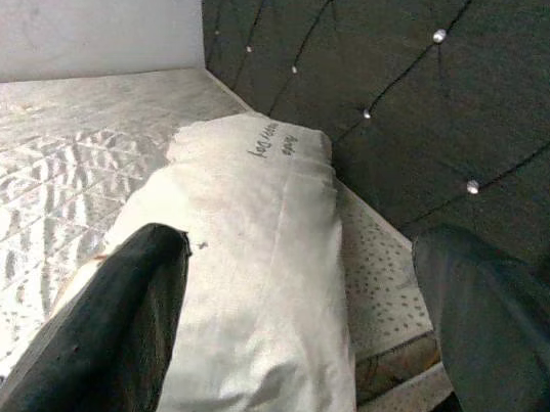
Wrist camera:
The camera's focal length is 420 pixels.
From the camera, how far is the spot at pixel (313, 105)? 36.2 inches
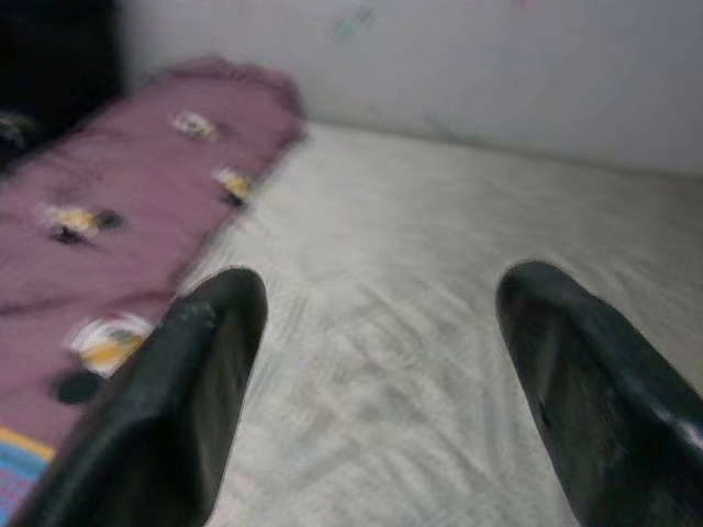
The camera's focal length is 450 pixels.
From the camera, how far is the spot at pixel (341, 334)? 24.8 inches
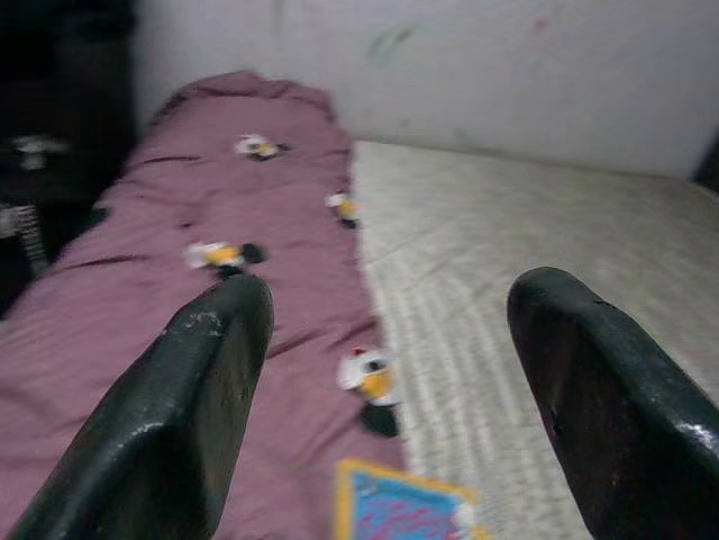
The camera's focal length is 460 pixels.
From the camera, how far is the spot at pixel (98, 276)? 24.6 inches
